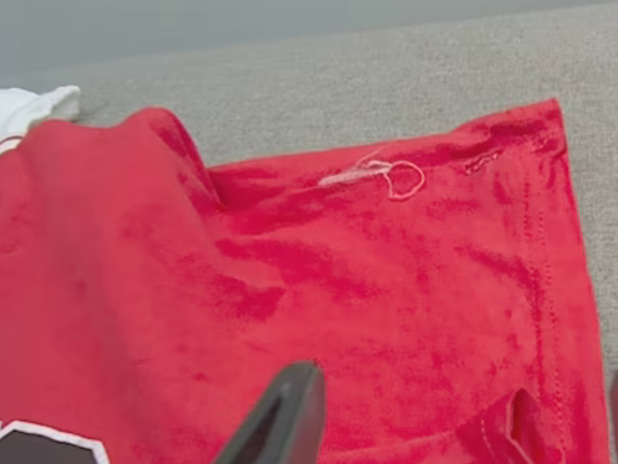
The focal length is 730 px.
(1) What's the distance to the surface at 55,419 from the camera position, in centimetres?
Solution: 22.2
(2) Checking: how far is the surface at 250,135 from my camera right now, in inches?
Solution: 13.1
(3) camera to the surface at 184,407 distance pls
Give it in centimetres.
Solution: 19.6
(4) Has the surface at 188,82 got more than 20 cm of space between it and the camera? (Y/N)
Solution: Y
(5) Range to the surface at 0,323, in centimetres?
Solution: 26.6
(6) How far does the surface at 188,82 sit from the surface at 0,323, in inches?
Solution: 7.1
